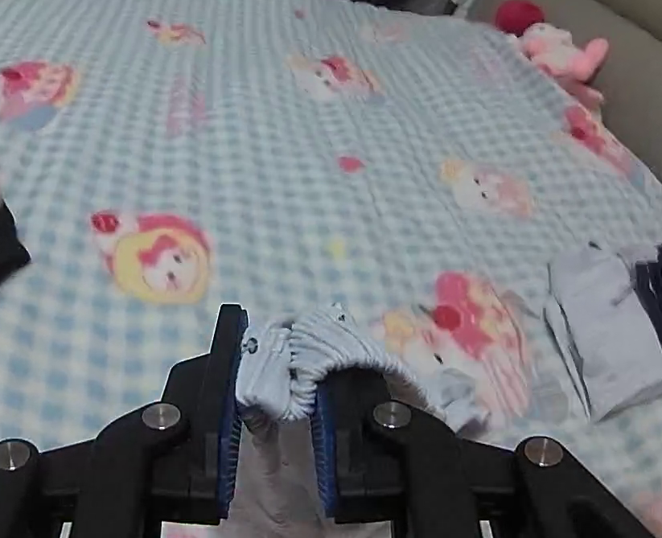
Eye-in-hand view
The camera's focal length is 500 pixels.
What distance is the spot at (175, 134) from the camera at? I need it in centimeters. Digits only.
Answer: 58.0
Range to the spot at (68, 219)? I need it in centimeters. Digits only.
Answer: 42.2
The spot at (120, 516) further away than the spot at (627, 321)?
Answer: No.
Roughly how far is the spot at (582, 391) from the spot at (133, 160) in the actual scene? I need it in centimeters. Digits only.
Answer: 56.3
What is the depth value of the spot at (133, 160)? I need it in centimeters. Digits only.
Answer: 51.9
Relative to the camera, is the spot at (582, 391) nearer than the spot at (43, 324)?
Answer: No.
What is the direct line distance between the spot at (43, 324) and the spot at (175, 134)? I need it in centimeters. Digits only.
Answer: 32.5
